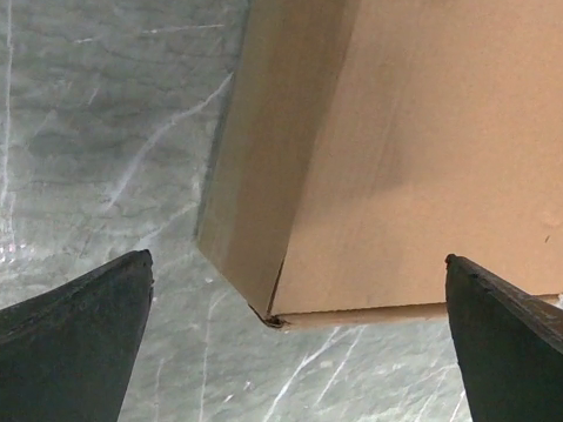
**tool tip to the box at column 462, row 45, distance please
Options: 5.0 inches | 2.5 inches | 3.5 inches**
3.5 inches

